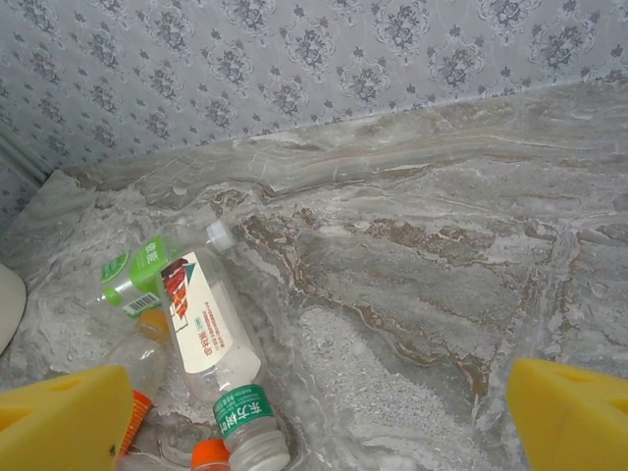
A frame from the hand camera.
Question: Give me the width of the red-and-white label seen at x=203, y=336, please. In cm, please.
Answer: roughly 4.2 cm

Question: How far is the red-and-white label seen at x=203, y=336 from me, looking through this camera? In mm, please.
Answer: Close to 303 mm.

